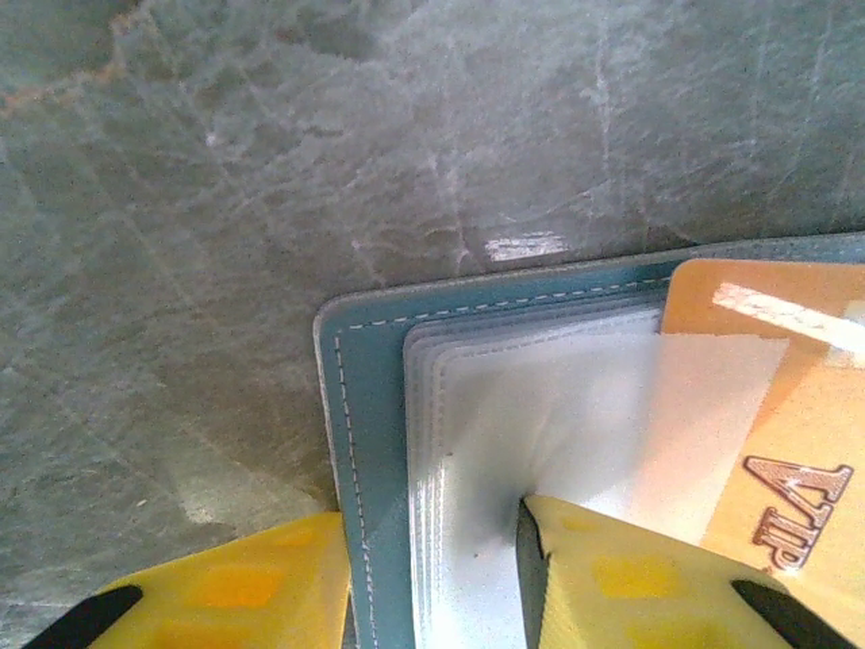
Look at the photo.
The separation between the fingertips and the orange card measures 6.2 centimeters.
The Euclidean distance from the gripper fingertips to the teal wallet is 4.1 centimeters.
